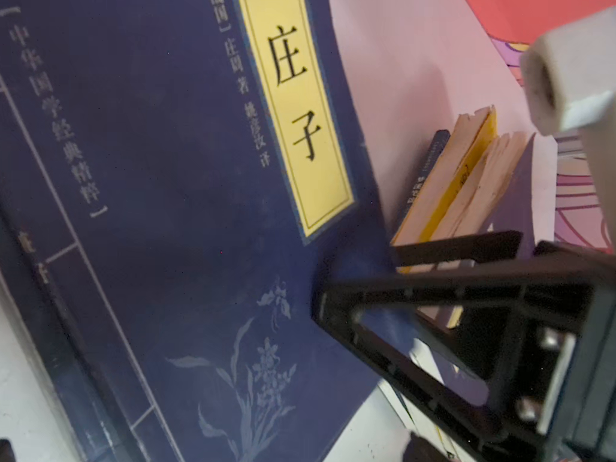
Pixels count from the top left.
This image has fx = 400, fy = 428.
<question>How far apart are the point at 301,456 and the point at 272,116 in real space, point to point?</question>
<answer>Around 11.8 centimetres.</answer>
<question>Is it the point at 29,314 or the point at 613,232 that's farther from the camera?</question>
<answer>The point at 613,232.</answer>
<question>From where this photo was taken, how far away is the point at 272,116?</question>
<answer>Around 13.8 centimetres.</answer>
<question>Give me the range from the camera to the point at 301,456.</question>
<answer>Around 15.6 centimetres.</answer>
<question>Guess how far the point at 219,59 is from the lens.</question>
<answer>Around 12.1 centimetres.</answer>
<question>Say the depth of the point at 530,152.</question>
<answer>Around 33.1 centimetres.</answer>
